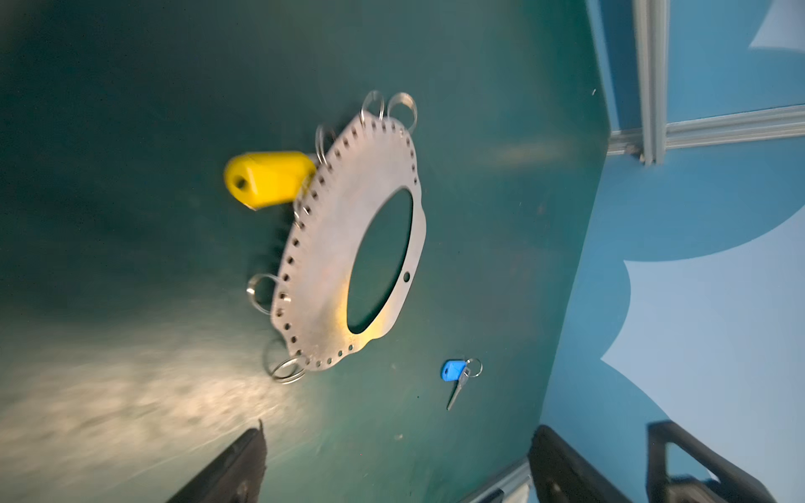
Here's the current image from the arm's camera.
- If a person described the blue tag at pixel (x=454, y=367) as being to the left of the yellow-tagged key at pixel (x=264, y=177) here, did they get it right?
- No.
- Suppose the arm on whichever side of the frame is closer handles the yellow-tagged key at pixel (x=264, y=177). Is that the right-side arm?
- No.
- Sliding a ruler held flat across the picture from its top edge downward, which of the blue tag at pixel (x=454, y=367) or the yellow-tagged key at pixel (x=264, y=177) does the ruler reach first?
- The yellow-tagged key.
